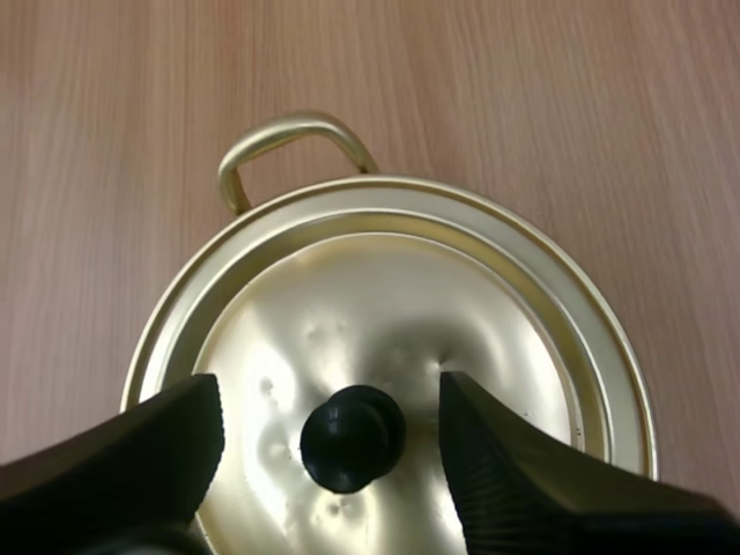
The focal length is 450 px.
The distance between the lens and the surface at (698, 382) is 189 mm.
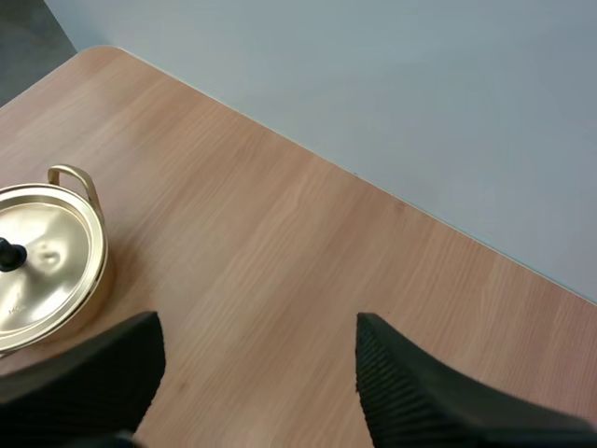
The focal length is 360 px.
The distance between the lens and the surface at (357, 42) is 323 mm.
